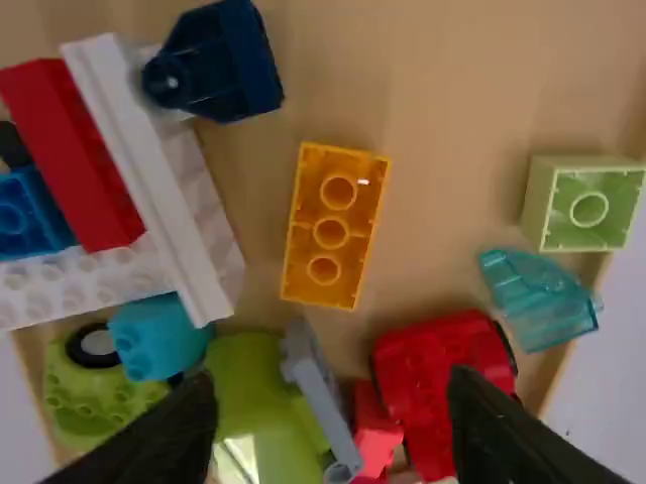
Estimate depth: the orange-yellow brick at (332, 227).
(1) 15.2 cm
(2) 36.2 cm
(3) 23.4 cm
1
Which lies at a shorter distance from the camera: the spot at (414, 62) or the spot at (171, 397)?
(1) the spot at (414, 62)
(2) the spot at (171, 397)
2
Okay, the spot at (254, 117) versus the spot at (94, 108): which one's closer to the camera?
(1) the spot at (254, 117)
(2) the spot at (94, 108)
2
Please identify which of the pale green brick at (550, 201) and the spot at (74, 385) is nearest the camera.
(1) the spot at (74, 385)
(2) the pale green brick at (550, 201)
2
Depth estimate for the spot at (241, 206), please.
(1) 17.3 cm
(2) 65.7 cm
(3) 33.7 cm
1
